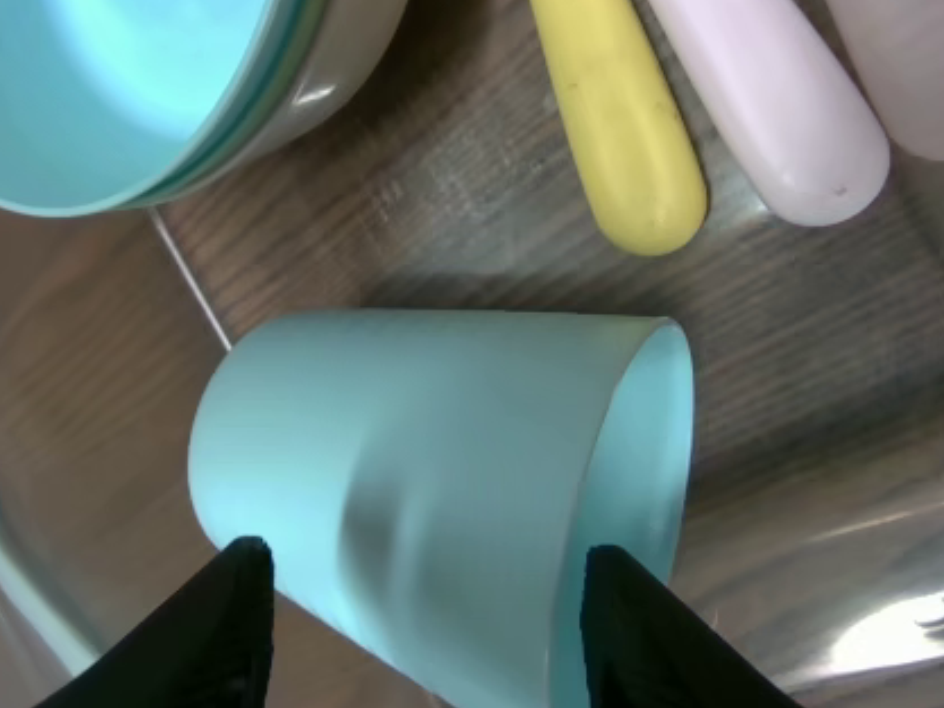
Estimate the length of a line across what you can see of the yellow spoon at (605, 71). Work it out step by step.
Actual span ≈ 1.9 cm
Edges: (555, 88), (652, 56)
Span in pixels = sqrt((652 - 555)^2 + (88 - 56)^2) = 102 px
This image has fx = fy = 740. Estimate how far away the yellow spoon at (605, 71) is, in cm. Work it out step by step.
Distance = focal length * actual span / span in pixels = 740 * 1.9 / 102 = 13.8 cm
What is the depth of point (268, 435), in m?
0.14
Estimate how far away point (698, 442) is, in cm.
15.9
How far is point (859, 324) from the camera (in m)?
0.14
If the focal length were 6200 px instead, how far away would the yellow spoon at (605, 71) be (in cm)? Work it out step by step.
Distance = focal length * actual span / span in pixels = 6200 * 1.9 / 102 = 115.5 cm
